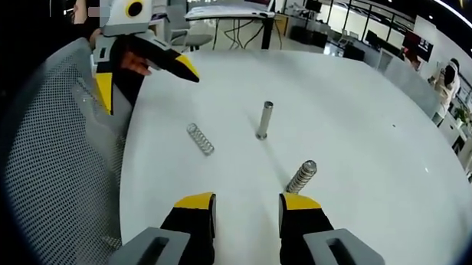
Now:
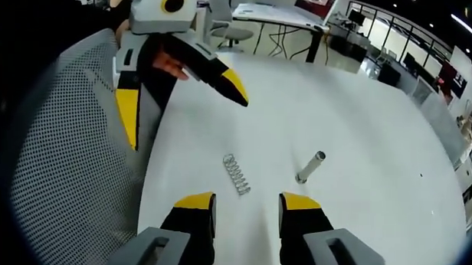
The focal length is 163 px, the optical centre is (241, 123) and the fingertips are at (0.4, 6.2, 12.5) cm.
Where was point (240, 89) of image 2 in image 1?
[191, 68]
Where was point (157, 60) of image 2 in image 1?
[124, 60]
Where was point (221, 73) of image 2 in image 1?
[174, 58]
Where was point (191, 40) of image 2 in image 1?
[150, 38]
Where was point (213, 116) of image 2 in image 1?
[175, 100]
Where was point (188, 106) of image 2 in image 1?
[155, 97]
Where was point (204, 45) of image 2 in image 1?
[161, 41]
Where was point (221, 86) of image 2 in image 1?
[176, 69]
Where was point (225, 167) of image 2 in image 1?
[190, 135]
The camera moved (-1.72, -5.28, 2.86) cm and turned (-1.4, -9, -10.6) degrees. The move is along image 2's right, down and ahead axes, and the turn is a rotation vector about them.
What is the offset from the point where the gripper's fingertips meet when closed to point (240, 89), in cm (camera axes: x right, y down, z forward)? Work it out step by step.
Match in image 1: (191, 68)
Lens distortion: too large to triangulate
Depth ≈ 18.4 cm
Right of the camera = (x − centre x) × depth ÷ focal length = (240 − 241) × 18.4 ÷ 163 = -0.1 cm
Down from the camera = (y − centre y) × depth ÷ focal length = (89 − 123) × 18.4 ÷ 163 = -3.8 cm
Offset = (right, down, depth) − fingertips = (-0.1, -3.8, 18.4) − (0.4, 6.2, 12.5) = (-0.5, -10.0, 5.9) cm
Is that point where the fingertips would close? no
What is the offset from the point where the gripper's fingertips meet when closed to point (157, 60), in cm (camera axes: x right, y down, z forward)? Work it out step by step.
Match in image 1: (124, 60)
Lens distortion: too large to triangulate
Depth ≈ 20.8 cm
Right of the camera ≈ -12.7 cm
Down from the camera ≈ -9.5 cm
Offset = (right, down, depth) − fingertips = (-12.7, -9.5, 20.8) − (0.4, 6.2, 12.5) = (-13.1, -15.7, 8.3) cm
Is that point where the fingertips would close? no
